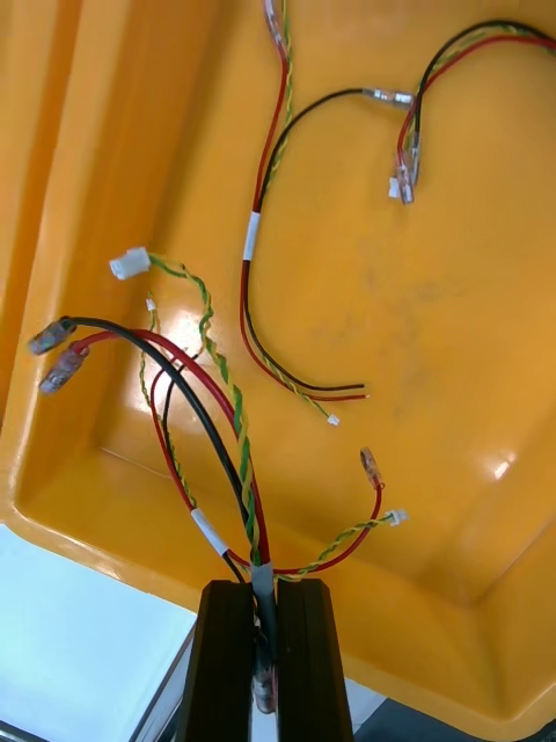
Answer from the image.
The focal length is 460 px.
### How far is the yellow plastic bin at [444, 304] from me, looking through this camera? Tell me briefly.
22.2 centimeters, roughly.

